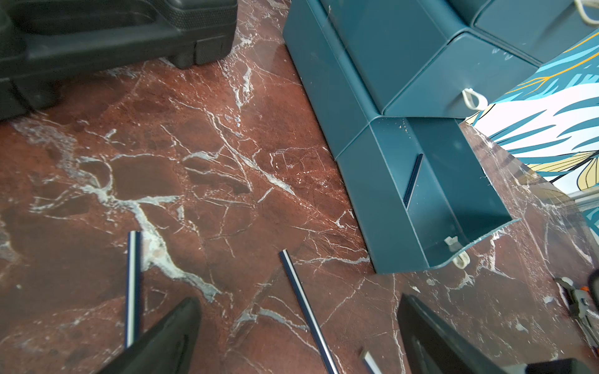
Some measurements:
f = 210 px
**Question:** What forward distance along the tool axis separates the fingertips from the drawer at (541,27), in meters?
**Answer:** 0.126 meters

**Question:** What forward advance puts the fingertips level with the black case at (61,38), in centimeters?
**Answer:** 9.6 centimeters

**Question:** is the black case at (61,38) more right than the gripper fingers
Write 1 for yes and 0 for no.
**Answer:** 0

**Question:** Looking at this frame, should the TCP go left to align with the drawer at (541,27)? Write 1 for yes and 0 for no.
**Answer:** 0

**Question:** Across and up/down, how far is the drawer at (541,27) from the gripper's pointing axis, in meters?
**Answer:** right by 0.181 meters / up by 0.116 meters

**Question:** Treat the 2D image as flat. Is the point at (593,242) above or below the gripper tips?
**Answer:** above

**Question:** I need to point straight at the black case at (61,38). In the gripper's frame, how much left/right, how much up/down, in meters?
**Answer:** left by 0.151 meters / up by 0.106 meters

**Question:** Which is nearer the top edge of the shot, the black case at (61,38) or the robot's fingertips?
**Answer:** the black case at (61,38)

